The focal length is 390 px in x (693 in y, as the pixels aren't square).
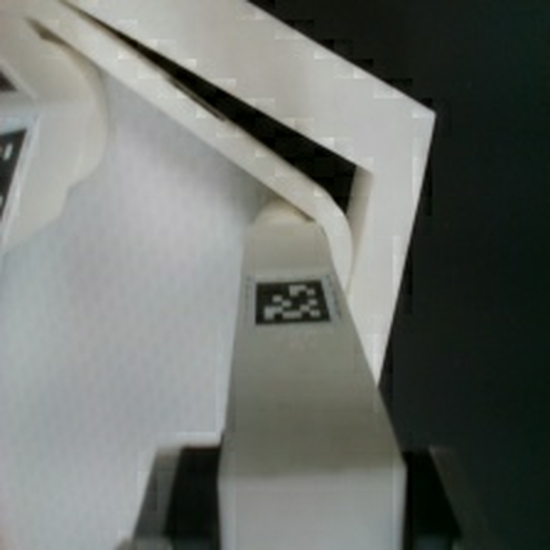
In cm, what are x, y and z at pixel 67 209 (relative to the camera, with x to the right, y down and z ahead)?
(-10.2, -1.6, 18.8)

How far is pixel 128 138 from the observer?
185 mm

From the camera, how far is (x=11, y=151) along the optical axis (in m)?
0.114

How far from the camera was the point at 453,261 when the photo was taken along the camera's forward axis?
201mm

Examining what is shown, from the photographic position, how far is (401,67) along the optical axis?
0.187 meters

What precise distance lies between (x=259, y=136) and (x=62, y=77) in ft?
0.267

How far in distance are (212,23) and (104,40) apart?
1.69 inches

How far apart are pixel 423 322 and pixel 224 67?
0.412ft

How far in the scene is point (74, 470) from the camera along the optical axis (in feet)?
0.676

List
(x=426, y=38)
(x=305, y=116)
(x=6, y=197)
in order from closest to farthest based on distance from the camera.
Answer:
(x=6, y=197), (x=305, y=116), (x=426, y=38)

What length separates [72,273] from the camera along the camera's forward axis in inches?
7.56

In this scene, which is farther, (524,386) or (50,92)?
(524,386)

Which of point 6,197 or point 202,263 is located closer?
point 6,197

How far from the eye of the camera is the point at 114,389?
0.201 m

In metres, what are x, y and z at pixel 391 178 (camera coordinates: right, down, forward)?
(0.049, -0.022, 0.167)

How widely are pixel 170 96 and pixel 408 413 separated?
0.152m

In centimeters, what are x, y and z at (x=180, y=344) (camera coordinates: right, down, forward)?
(-5.1, 2.2, 20.0)

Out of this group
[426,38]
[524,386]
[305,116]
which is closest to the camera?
[305,116]

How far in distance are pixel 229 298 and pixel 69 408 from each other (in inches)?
3.51

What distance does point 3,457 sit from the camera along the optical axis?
203mm

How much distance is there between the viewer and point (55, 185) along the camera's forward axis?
0.149 m

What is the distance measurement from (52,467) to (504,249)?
0.804 feet

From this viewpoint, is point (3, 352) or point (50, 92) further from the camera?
point (3, 352)
